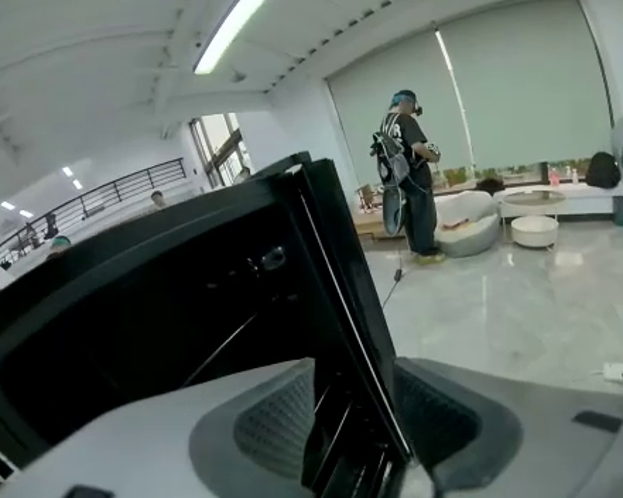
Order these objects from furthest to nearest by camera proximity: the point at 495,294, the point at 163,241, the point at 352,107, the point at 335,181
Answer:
the point at 352,107 > the point at 495,294 > the point at 335,181 > the point at 163,241

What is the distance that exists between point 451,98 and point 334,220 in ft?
9.51

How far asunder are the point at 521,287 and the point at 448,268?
677mm

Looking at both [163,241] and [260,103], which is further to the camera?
[260,103]

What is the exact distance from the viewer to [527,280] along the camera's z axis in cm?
108.8

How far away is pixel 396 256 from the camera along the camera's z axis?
233.6 cm

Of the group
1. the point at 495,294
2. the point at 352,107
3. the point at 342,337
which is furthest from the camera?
the point at 352,107

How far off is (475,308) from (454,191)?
6.519 feet

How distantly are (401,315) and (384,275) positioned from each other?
662mm

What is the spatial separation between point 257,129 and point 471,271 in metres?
4.32

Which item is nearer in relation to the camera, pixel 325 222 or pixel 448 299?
pixel 325 222

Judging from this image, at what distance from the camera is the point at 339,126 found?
3.04m

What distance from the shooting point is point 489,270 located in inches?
55.09

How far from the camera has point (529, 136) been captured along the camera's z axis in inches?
59.17

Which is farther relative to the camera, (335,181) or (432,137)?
(432,137)

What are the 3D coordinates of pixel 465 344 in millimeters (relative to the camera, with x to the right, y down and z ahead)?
(862, 555, 950)

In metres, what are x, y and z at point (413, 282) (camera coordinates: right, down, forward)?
(0.898, 0.303, 1.734)

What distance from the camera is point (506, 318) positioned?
3.089 feet

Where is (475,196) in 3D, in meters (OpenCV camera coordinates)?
(1.769, -0.603, 1.887)

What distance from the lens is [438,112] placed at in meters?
2.08

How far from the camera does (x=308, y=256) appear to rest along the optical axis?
29.6cm

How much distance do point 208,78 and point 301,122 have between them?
61.13 inches

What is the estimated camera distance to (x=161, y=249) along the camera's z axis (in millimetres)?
153
